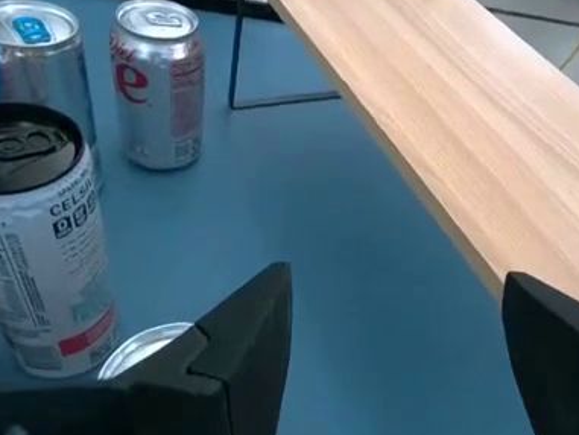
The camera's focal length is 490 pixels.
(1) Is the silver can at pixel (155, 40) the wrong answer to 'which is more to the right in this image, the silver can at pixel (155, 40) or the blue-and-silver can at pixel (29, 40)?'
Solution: no
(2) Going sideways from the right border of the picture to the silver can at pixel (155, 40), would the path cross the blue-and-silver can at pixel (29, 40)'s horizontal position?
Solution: no
